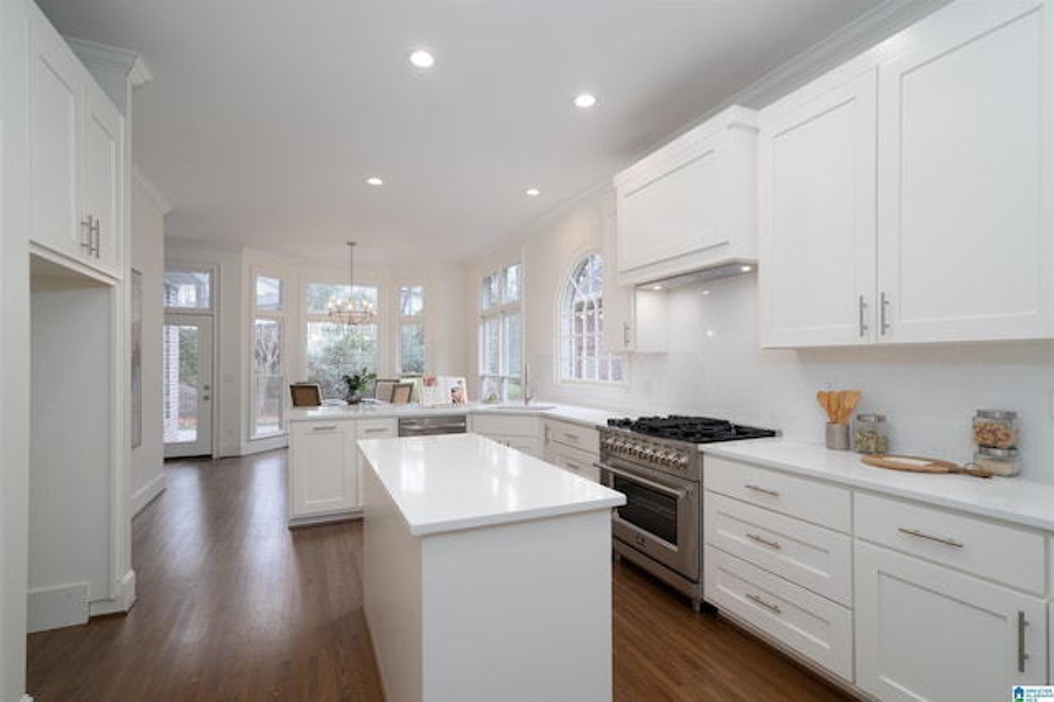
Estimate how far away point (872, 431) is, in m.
2.332
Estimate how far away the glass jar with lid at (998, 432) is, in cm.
186.8
